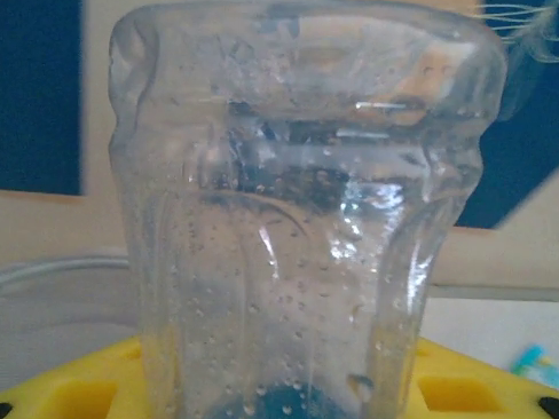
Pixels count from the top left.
what is distance of the point at (x=148, y=6) to the camera
Answer in centimeters. 31.3
So how far away from us is the point at (x=526, y=37) in this picture (centimeters)? 38.8
Compute the depth of the point at (x=498, y=346) in camera coordinates. Answer in centimeters. 66.8
If I'm looking through this camera, how far away is the point at (x=13, y=393) (centimeters)? 6.7
